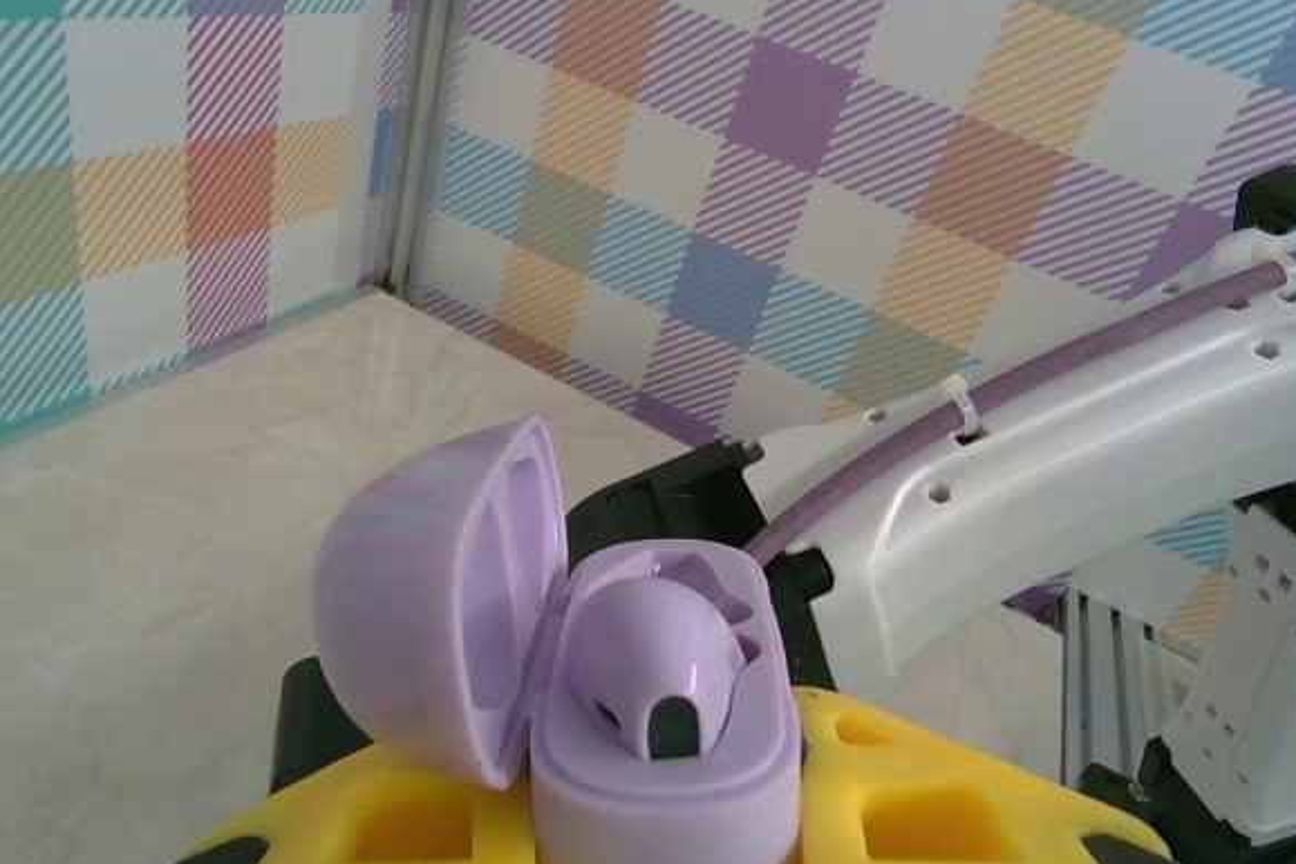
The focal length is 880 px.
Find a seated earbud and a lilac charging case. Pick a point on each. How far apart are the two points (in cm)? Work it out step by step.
Seated earbud: pixel (656, 654), depth ≈ 6.7 cm
Lilac charging case: pixel (446, 592), depth ≈ 6.6 cm
Offset across the image ≈ 1.7 cm
Depth offset = 6.7 - 6.6 = 0.1 cm
Total distance = sqrt(offset across the image^2 + depth offset^2) = sqrt(1.7^2 + 0.1^2) = 1.7 cm
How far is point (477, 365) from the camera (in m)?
0.816
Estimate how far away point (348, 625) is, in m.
0.068
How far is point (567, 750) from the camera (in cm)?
6.6
